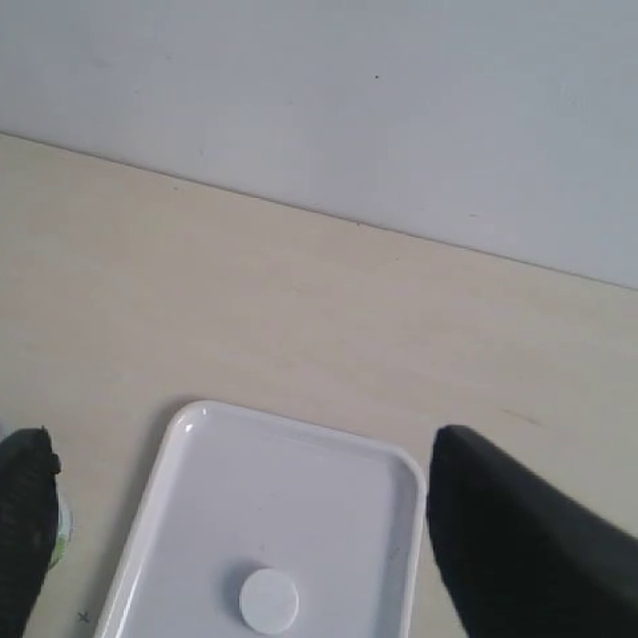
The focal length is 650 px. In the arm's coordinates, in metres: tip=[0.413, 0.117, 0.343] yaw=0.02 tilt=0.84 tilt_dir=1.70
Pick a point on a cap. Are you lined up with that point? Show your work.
Cap: pixel (269, 602)
Where the gripper would land if it went straight down: (295, 594)
Error right in the picture ≈ -0.018 m
Error up in the picture ≈ -0.006 m
Picture right, in the arm's axes = (cos(yaw), sin(yaw)) = (cos(0.02), sin(0.02)) = (1.000, 0.020)
Picture up, in the arm's axes = (-sin(yaw), cos(yaw)) = (-0.020, 1.000)
Move = error right × picture right + error up × picture up = -0.018 × (1.000, 0.020) + (-0.006) × (-0.020, 1.000) = (-0.018, -0.006) m
Goal = tip + move = (0.413, 0.117) + (-0.018, -0.006) = (0.395, 0.111) m
Length of the move = √((-0.018)² + (-0.006)²) = 0.019 m
Lined up (within 0.02 m)? 0.019 < 0.02, so yes
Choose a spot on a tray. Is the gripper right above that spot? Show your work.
Tray: pixel (319, 485)
Where the gripper would land if it went straight down: (295, 594)
Error right in the picture ≈ 0.019 m
Error up in the picture ≈ 0.073 m
Picture right, in the arm's axes = (cos(yaw), sin(yaw)) = (cos(0.02), sin(0.02)) = (1.000, 0.020)
Picture up, in the arm's axes = (-sin(yaw), cos(yaw)) = (-0.020, 1.000)
Move = error right × picture right + error up × picture up = 0.019 × (1.000, 0.020) + 0.073 × (-0.020, 1.000) = (0.018, 0.073) m
Goal = tip + move = (0.413, 0.117) + (0.018, 0.073) = (0.431, 0.190) m
Length of the move = √(0.018² + 0.073²) = 0.075 m
Lined up (within 0.02 m)? 0.075 ≥ 0.02, so no
